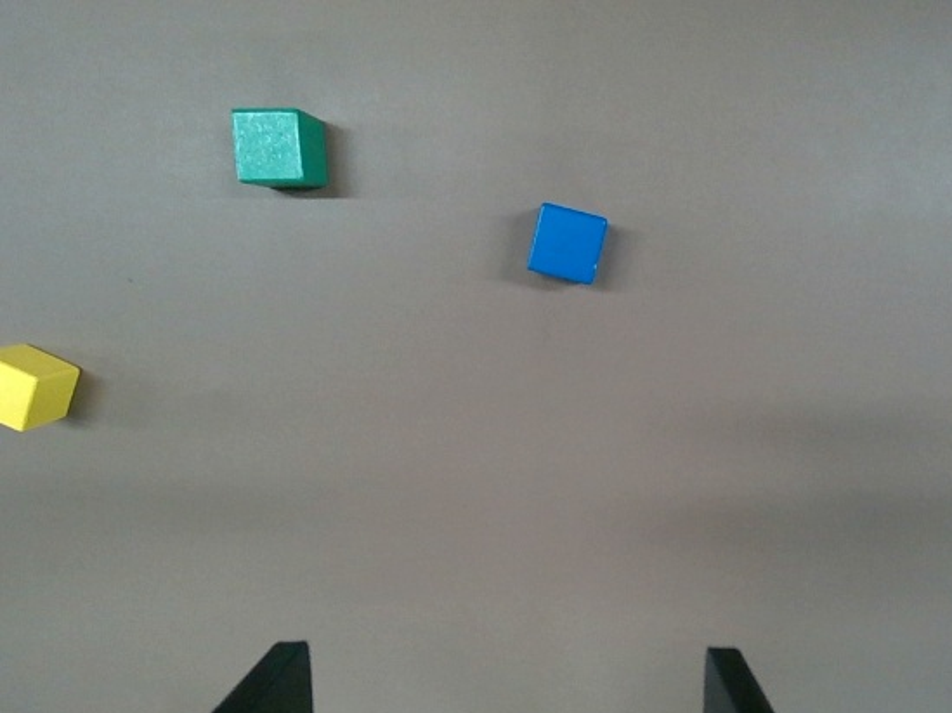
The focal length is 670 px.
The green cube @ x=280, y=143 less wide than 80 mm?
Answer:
yes
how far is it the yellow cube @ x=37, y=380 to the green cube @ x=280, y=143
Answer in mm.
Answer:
approximately 271 mm
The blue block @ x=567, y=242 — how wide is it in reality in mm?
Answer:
approximately 50 mm
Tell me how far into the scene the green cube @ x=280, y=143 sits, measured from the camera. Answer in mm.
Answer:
approximately 474 mm
